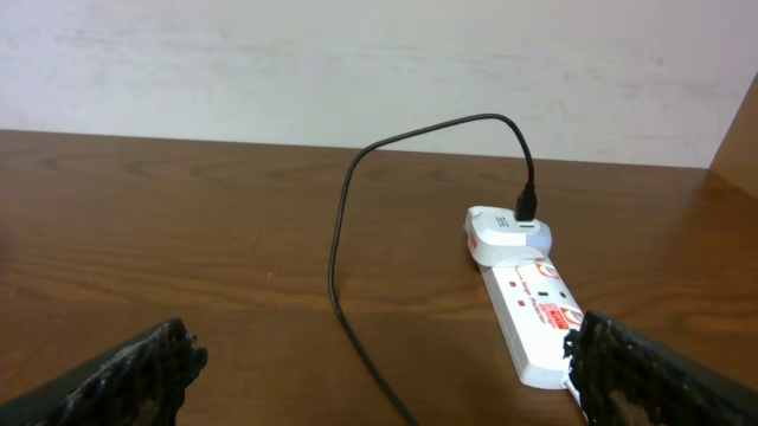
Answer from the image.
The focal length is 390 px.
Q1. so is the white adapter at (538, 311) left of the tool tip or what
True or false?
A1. false

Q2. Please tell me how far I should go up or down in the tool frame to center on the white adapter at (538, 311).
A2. down by 12.2 cm

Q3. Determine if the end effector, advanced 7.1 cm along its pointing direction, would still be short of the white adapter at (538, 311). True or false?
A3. true

